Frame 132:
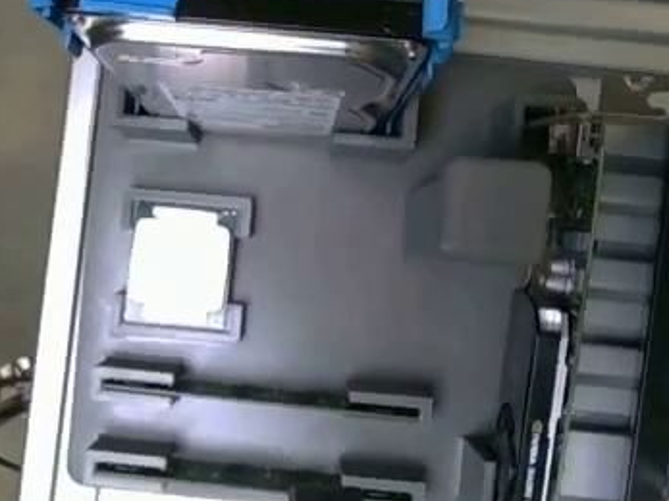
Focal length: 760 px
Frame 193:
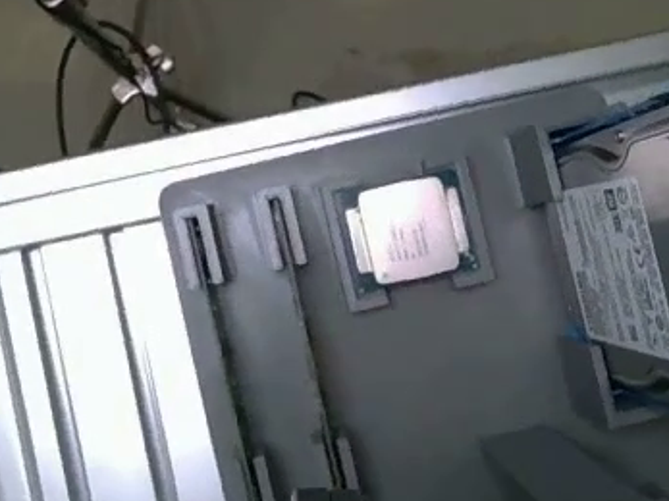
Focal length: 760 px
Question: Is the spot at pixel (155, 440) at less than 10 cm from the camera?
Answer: Nope

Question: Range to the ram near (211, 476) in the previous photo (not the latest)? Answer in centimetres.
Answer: 33.0 cm from the camera.

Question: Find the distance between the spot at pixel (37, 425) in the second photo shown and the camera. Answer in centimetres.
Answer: Maybe 34.5 cm.

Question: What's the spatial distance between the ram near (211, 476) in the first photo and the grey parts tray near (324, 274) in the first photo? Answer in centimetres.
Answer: They're about 10.2 cm apart.

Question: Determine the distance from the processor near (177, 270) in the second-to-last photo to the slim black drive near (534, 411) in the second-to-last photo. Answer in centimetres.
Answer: approx 15.6 cm

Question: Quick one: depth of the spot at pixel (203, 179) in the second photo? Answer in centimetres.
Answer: It's 34.2 cm away.

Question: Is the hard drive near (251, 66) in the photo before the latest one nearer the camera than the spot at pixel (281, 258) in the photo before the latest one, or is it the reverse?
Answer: the hard drive near (251, 66) in the photo before the latest one

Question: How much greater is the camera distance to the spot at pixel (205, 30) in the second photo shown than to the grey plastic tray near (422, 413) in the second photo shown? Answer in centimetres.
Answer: by 85.1 cm

